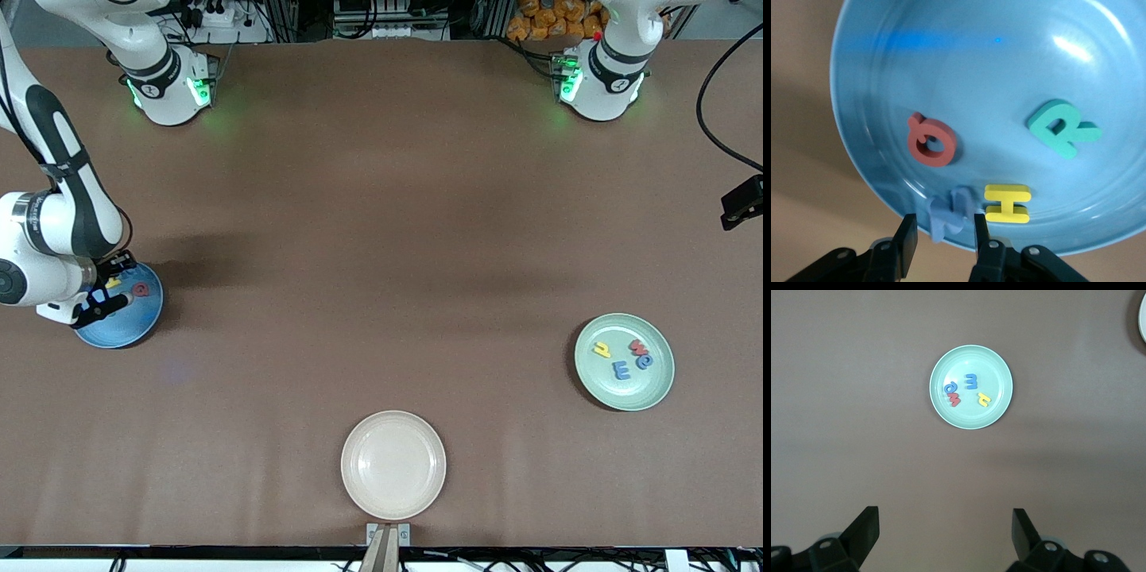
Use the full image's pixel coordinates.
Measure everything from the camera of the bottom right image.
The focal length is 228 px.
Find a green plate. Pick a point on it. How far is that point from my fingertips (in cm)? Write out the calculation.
Where the fingertips would meet: at (946, 519), depth ≈ 16.4 cm
Green plate: at (993, 372), depth ≈ 55.7 cm
Forward = object depth - fingertip depth = 55.7 - 16.4 = 39.3 cm
Right of the fingertips ≈ 9.3 cm
Down from the fingertips ≈ -21.2 cm
Total distance = √(forward² + right² + down²) = √(39.3² + 9.3² + (-21.2)²) = 45.6 cm
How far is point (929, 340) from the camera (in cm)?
55.6
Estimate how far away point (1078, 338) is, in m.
0.542
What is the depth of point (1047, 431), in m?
0.581
